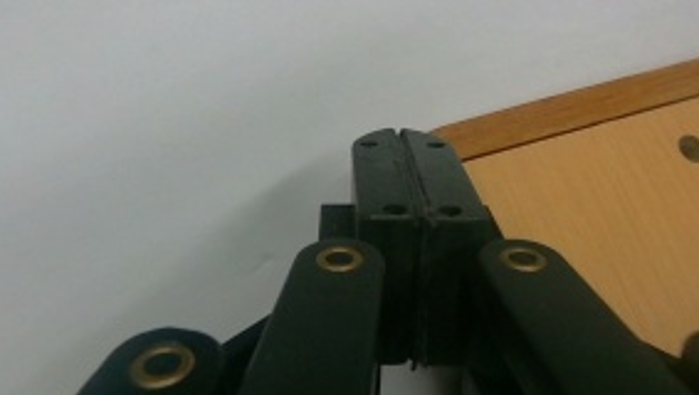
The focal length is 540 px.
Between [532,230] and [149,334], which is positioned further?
[532,230]

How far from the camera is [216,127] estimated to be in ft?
0.419

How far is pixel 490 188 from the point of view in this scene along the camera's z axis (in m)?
0.118

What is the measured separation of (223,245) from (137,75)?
0.163 ft

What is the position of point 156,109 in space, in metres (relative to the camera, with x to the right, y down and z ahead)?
(-0.046, -0.021, 0.128)

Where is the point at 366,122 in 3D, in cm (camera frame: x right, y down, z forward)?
(0.4, -1.8, 13.1)

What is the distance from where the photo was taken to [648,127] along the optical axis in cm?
13.0

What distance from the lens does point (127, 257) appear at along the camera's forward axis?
0.375 feet

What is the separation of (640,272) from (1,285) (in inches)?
5.29

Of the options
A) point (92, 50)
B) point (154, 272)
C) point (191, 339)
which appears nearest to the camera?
point (191, 339)

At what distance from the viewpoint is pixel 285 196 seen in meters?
0.122

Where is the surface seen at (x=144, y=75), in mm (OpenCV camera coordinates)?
(-50, -30, 132)

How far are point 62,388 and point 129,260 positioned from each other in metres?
0.027

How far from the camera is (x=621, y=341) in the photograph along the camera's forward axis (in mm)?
60

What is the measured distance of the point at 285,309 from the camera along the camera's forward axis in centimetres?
6.7

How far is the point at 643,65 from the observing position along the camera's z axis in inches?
5.70

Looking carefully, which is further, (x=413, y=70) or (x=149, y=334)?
(x=413, y=70)

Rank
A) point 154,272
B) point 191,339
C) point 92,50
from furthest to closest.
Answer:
point 92,50 > point 154,272 > point 191,339

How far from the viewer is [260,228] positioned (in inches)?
4.67

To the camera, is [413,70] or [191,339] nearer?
[191,339]

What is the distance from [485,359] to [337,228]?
0.104ft

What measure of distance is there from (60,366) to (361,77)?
0.093 metres

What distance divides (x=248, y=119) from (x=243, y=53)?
0.020m
